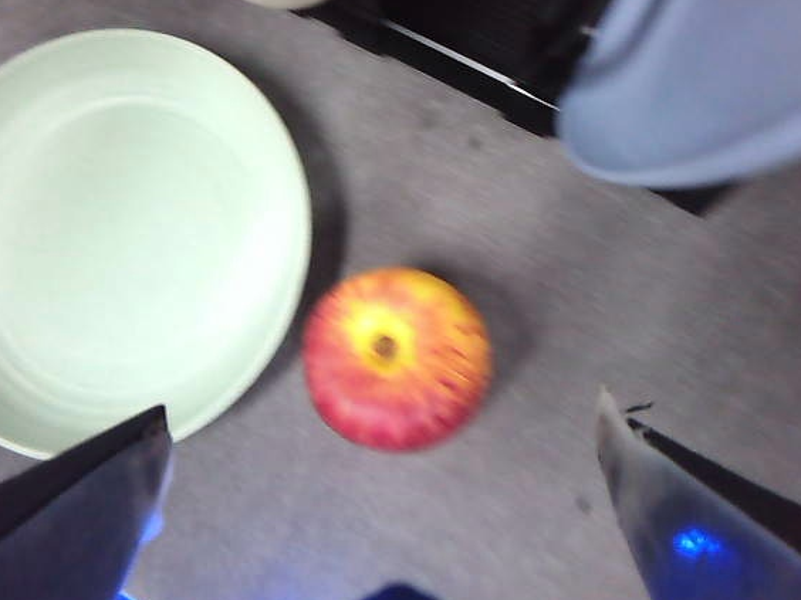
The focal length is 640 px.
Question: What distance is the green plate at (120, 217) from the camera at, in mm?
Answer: Around 317 millimetres.

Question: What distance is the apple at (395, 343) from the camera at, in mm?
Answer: Around 231 millimetres.

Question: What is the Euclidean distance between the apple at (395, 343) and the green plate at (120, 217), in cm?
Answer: I get 17.0 centimetres.

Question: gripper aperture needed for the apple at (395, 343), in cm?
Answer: Approximately 6.9 centimetres.

